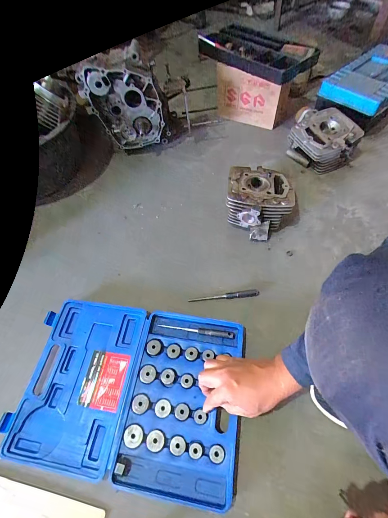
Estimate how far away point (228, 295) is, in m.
0.566
